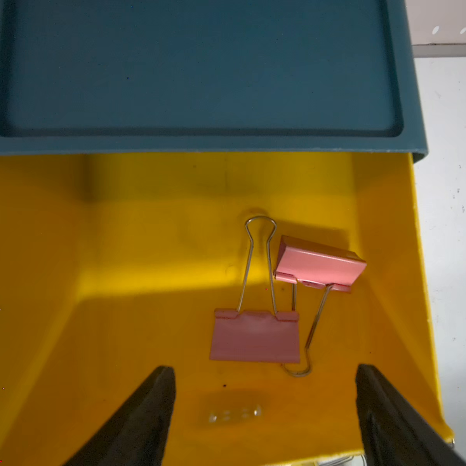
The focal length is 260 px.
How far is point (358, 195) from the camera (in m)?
0.173
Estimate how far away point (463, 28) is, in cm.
40.6
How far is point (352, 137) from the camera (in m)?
0.111
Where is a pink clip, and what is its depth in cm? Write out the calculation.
Position in the image: (315, 264)
Edges: (277, 256), (358, 276)
Apparent size = √((358 - 277)² + (276 - 256)²) = 83 px
Physical size ≈ 5.2 cm
Depth = focal length × physical size / apparent size = 260 × 5.2 / 83 = 16.3 cm
